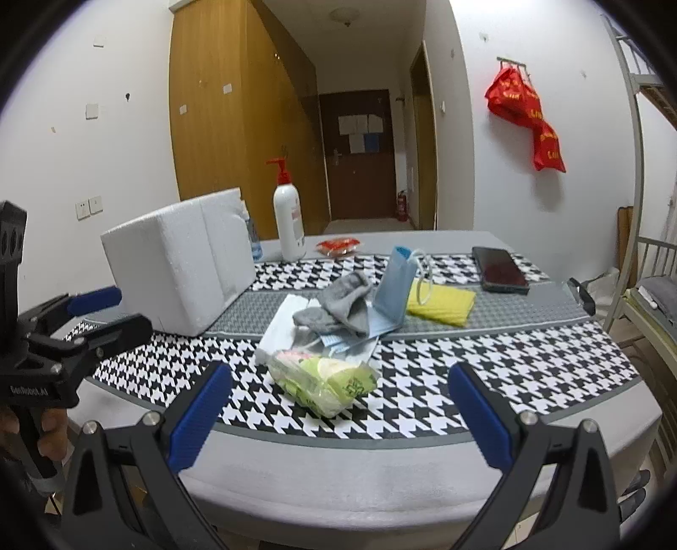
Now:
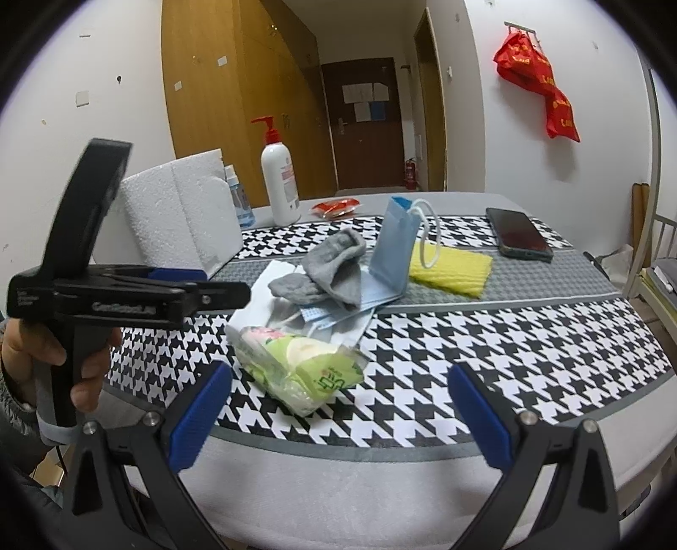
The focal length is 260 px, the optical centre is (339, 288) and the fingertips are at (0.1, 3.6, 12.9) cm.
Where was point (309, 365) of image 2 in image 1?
[338, 376]
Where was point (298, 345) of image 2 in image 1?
[326, 363]
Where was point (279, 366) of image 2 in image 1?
[313, 379]
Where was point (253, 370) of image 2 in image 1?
[286, 384]
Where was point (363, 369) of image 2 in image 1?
[376, 380]
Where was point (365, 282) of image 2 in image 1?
[371, 315]
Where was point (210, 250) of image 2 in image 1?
[229, 281]
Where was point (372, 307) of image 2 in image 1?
[377, 335]
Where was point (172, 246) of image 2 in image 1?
[199, 276]
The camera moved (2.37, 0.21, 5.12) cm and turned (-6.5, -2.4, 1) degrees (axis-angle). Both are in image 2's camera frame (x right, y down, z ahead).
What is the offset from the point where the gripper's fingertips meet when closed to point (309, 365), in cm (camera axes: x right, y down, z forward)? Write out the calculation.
Same point in image 1: (338, 376)
Lens distortion: small
With the camera's turn undone = (338, 376) rotated by (6.5, 2.4, -1) degrees = (350, 344)
Shift in x = 350 - 309 = 41 px
Pixels from centre = 350 - 339 = 11 px
Depth = (focal length * move right - pixels from centre * move ahead) / shift = (260 * 2.37 - 11 * 5.12) / 41 = (616.2 - 56.32) / 41 = 559.88 / 41 = 13.7 cm
Right of the camera = (x - centre x) * depth / focal length = (309 - 339) * 13.7 / 260 = -1.6 cm
Down from the camera = (y - centre y) * depth / focal length = (365 - 288) * 13.7 / 260 = 4.1 cm
From the fingertips = (right, down, depth) - fingertips = (-1.6, 4.1, 13.7) - (0.1, 3.6, 12.9) = (-1.7, 0.5, 0.8) cm
Between the fingers? maybe
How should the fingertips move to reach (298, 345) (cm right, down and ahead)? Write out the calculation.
Same point in image 1: (326, 363)
Lens distortion: small
With the camera's turn undone = (326, 363) rotated by (6.5, 2.4, -1) degrees = (338, 332)
Shift in x = 338 - 298 = 40 px
Pixels from centre = 338 - 339 = -1 px
Depth = (focal length * move right - pixels from centre * move ahead) / shift = (260 * 2.37 - (-1) * 5.12) / 40 = (616.2 - (-5.12)) / 40 = 621.32 / 40 = 15.5 cm
Right of the camera = (x - centre x) * depth / focal length = (298 - 339) * 15.5 / 260 = -2.4 cm
Down from the camera = (y - centre y) * depth / focal length = (345 - 288) * 15.5 / 260 = 3.4 cm
From the fingertips = (right, down, depth) - fingertips = (-2.4, 3.4, 15.5) - (0.1, 3.6, 12.9) = (-2.5, -0.2, 2.6) cm
Between the fingers? no
